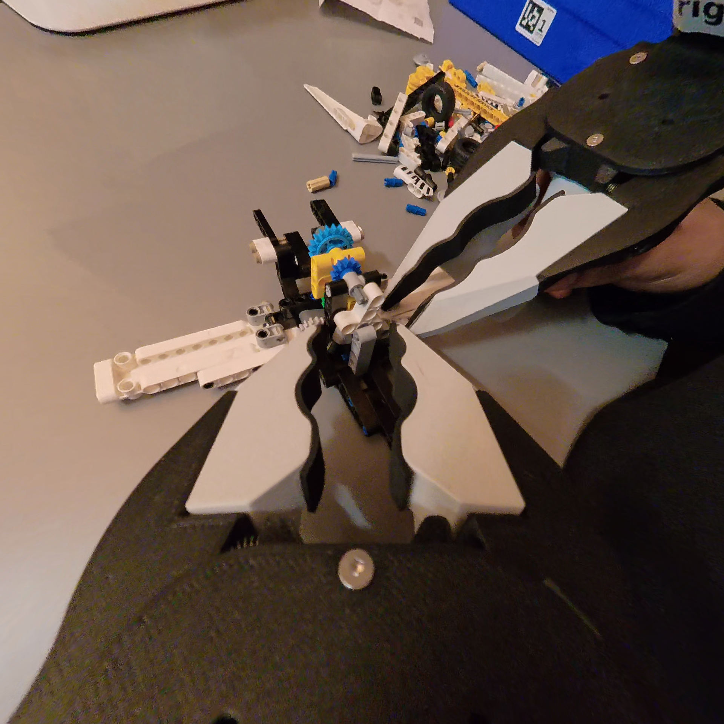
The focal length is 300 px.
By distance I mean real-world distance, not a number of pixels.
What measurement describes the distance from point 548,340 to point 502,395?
6.1 centimetres

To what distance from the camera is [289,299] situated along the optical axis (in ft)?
0.534

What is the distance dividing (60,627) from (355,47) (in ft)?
1.619

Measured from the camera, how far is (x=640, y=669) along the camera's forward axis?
43 mm

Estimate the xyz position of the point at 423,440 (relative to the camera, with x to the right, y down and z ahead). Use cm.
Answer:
(1.6, 2.0, 7.9)

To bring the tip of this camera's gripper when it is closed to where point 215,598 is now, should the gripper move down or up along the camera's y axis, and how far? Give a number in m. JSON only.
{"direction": "down", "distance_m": 0.051}

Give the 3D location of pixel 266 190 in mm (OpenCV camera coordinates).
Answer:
(-70, -125, 222)

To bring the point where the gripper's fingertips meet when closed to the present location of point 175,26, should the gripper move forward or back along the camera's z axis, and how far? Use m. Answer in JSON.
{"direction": "forward", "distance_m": 0.129}

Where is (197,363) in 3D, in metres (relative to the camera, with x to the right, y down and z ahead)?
(-0.085, 0.001, 0.156)

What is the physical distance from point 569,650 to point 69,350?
0.702 ft

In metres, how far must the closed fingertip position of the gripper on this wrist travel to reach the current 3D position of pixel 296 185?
0.150

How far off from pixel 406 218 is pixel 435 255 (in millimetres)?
96

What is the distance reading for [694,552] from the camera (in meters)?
0.111

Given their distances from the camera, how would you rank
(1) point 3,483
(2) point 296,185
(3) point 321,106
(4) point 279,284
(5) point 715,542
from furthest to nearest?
1. (3) point 321,106
2. (2) point 296,185
3. (4) point 279,284
4. (1) point 3,483
5. (5) point 715,542

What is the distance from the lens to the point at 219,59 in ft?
0.899

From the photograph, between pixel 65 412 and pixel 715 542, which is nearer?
pixel 715 542

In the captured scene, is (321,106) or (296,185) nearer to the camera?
(296,185)

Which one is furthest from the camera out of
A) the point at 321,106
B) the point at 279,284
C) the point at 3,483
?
the point at 321,106

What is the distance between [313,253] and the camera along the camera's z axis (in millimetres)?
140

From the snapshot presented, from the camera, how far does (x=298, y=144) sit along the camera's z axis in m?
0.248

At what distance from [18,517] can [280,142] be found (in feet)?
0.915

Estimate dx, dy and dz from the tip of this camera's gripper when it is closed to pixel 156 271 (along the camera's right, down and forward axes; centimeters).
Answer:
(-12.2, -3.9, 2.7)

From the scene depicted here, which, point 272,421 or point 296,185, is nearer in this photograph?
point 272,421

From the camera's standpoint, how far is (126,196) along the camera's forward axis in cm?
19.7

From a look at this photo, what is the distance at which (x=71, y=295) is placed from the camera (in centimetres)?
16.5

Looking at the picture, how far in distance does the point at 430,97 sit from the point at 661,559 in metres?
0.361

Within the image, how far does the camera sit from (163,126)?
228mm
